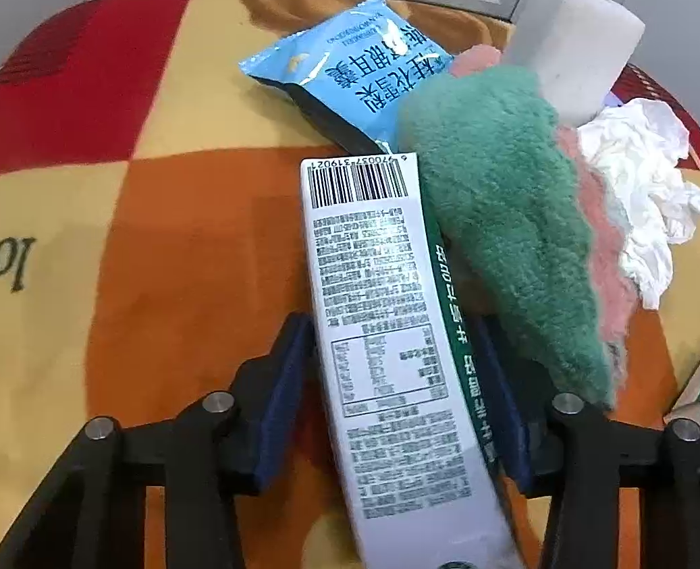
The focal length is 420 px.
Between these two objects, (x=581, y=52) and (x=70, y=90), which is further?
(x=70, y=90)

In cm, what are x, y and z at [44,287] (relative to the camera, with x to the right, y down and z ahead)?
(-12.1, 0.6, 13.2)

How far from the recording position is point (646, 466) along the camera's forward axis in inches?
2.45

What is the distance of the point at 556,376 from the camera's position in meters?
0.10

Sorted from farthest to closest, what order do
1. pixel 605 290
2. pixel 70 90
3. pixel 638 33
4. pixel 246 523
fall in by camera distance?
1. pixel 70 90
2. pixel 638 33
3. pixel 246 523
4. pixel 605 290

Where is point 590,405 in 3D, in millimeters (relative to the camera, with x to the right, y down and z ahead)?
(49, 27, 74)

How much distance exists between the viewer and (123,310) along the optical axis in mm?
135

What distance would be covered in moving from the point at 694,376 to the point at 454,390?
0.480 feet

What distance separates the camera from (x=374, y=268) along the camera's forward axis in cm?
10.6

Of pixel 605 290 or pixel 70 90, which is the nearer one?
pixel 605 290

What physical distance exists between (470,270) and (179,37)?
0.22m

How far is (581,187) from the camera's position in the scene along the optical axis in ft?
0.30

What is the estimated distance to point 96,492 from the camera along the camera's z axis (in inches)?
2.33

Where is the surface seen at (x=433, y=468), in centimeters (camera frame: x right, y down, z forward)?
(1.8, 4.4, 9.0)

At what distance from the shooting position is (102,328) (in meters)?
0.13

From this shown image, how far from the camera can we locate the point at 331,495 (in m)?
0.12

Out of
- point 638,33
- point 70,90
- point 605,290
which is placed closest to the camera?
point 605,290

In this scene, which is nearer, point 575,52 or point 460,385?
point 460,385

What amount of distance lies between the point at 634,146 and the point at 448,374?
0.441 feet

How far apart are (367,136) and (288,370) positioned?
0.10 m

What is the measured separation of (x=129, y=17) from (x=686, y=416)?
1.269ft

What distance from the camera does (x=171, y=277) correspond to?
14.4 cm

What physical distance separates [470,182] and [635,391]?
12.8 centimetres
